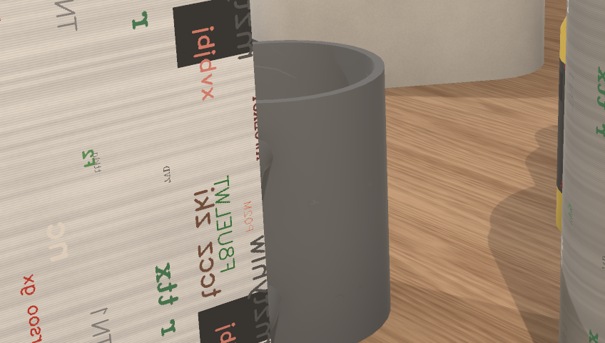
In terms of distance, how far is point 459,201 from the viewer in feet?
1.642

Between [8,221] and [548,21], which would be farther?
[548,21]

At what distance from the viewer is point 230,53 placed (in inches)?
9.56

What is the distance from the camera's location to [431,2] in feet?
2.080

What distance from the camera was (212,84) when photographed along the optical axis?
0.242 metres

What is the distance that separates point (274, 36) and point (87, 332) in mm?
409

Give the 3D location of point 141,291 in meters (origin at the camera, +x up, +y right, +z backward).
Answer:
(-0.023, -0.030, -0.245)

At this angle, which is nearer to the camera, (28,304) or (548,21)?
(28,304)

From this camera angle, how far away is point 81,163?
0.231 meters

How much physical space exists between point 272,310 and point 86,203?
14.4 cm

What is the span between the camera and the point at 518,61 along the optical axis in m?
0.652

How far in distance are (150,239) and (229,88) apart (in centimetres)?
3.2

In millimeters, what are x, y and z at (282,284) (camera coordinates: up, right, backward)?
(-33, -6, -380)

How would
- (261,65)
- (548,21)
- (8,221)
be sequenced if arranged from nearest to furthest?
(8,221) → (261,65) → (548,21)

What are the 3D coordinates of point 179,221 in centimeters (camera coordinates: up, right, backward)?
(-0.9, -2.3, -24.6)

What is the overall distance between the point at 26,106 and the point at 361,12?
422 mm

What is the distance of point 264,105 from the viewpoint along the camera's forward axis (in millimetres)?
362

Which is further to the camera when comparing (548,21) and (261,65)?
(548,21)

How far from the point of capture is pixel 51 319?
0.772 ft

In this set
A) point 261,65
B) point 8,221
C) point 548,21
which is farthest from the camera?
point 548,21

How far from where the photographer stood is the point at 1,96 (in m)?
0.219

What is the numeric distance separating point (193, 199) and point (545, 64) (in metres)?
0.454

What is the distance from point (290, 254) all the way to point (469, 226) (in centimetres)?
11.9
